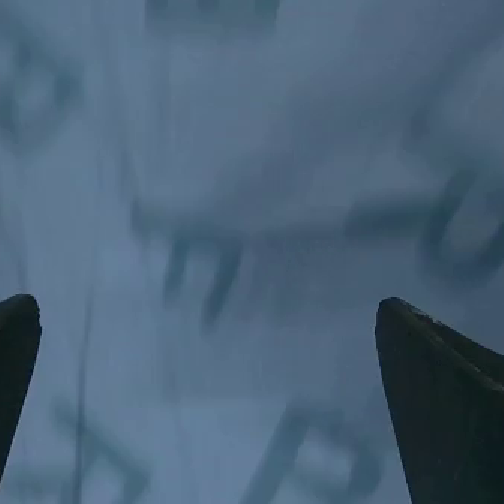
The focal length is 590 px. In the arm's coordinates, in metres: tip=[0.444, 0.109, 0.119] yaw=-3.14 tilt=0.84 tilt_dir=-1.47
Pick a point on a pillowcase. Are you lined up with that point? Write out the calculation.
Pillowcase: pixel (230, 105)
Going straight down, the gripper lands at: (240, 272)
Gap right in the picture ≈ -0.005 m
Gap up in the picture ≈ 0.069 m
Picture right, in the arm's axes = (cos(yaw), sin(yaw)) = (cos(-3.14), sin(-3.14)) = (-1.000, -0.002)
Picture up, in the arm's axes = (-sin(yaw), cos(yaw)) = (0.002, -1.000)
Move = gap right × picture right + gap up × picture up = -0.005 × (-1.000, -0.002) + 0.069 × (0.002, -1.000) = (0.005, -0.069) m
New position = tip + move = (0.444, 0.109) + (0.005, -0.069) = (0.449, 0.040) m
Distance to move = √(0.005² + (-0.069)²) = 0.069 m
Lined up (within 0.02 m)? 0.069 ≥ 0.02, so no
